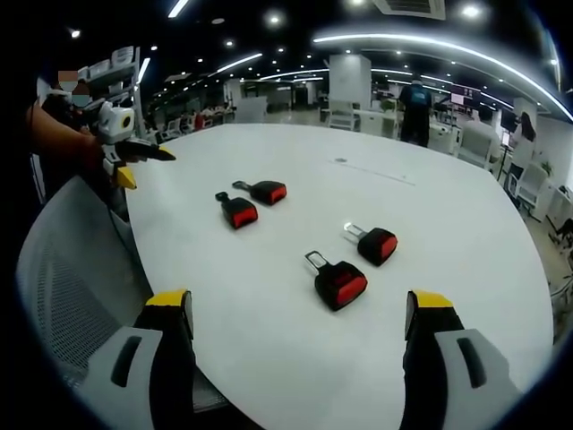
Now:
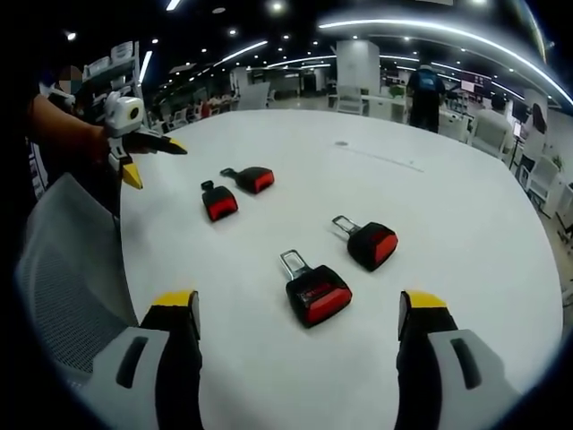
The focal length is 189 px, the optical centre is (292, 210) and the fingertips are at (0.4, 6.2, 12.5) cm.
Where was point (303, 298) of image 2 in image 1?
[330, 286]
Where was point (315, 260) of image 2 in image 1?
[333, 258]
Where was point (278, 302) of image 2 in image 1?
[306, 293]
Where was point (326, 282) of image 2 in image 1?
[348, 273]
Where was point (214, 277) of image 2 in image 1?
[245, 276]
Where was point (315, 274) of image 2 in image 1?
[338, 267]
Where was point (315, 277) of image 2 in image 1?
[339, 269]
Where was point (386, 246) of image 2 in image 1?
[388, 246]
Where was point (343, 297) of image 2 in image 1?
[362, 283]
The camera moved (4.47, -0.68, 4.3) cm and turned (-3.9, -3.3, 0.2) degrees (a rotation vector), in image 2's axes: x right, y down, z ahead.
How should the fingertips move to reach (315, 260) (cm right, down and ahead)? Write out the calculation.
In image 1: (333, 258)
Lens distortion: small
Without the rotation = (333, 258) rotated by (3.9, 3.3, -0.2) degrees = (344, 245)
Shift in x = 344 - 315 = 29 px
Pixels from centre = 344 - 292 = 52 px
Depth = (focal length × move right - pixels from centre × move ahead) / shift = (189 × 4.47 - 52 × 4.3) / 29 = (844.83 - 223.6) / 29 = 621.23 / 29 = 21.4 cm
Right of the camera ≈ 2.7 cm
Down from the camera ≈ 5.8 cm
Offset = (right, down, depth) - fingertips = (2.7, 5.8, 21.4) - (0.4, 6.2, 12.5) = (2.3, -0.4, 8.9) cm
Between the fingers? no
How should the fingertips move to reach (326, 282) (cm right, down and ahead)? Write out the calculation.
In image 1: (348, 273)
Lens distortion: too large to triangulate
Estimated depth ≈ 15.4 cm
Right of the camera ≈ 2.9 cm
Down from the camera ≈ 6.2 cm
Offset = (right, down, depth) - fingertips = (2.9, 6.2, 15.4) - (0.4, 6.2, 12.5) = (2.5, 0.0, 2.9) cm
Between the fingers? no
